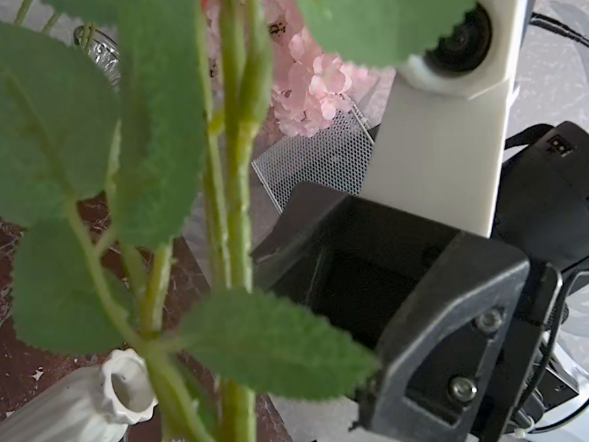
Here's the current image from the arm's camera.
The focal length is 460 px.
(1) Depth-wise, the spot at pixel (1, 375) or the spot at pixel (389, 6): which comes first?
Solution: spot at pixel (389, 6)
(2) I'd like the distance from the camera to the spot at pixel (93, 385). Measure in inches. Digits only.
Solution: 12.0
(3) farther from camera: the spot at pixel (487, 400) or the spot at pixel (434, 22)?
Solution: spot at pixel (487, 400)
